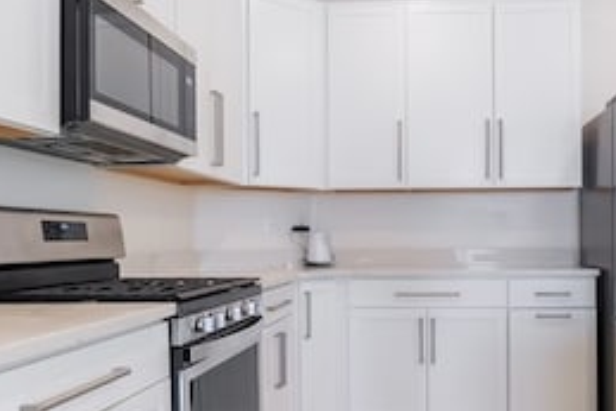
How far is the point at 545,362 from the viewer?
3296 mm

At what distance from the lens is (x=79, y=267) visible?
2.33 meters

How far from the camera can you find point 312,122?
12.3 ft

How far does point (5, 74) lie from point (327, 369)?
2282 millimetres

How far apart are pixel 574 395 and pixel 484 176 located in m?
1.27

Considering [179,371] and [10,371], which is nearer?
[10,371]

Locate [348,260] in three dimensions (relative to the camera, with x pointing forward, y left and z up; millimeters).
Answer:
(4043, -265, -342)

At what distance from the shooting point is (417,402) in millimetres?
3432

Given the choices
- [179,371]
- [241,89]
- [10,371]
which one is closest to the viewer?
[10,371]

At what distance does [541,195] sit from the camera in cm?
386

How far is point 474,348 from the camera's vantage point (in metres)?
3.38

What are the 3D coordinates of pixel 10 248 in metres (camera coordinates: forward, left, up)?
(1.98, 0.82, -0.13)

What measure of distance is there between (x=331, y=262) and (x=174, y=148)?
1.85 m

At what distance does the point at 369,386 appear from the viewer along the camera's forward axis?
3.49 m

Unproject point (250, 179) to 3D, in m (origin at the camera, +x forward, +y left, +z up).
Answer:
(3.47, 0.27, 0.13)

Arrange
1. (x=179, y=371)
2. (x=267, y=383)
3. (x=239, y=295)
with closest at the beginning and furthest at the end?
(x=179, y=371) → (x=239, y=295) → (x=267, y=383)

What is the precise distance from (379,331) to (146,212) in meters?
1.33

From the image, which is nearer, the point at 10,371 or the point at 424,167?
the point at 10,371

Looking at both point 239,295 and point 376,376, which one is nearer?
point 239,295

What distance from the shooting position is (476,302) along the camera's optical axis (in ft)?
11.1

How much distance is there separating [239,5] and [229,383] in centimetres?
198

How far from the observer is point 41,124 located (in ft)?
5.85

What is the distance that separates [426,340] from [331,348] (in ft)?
1.65
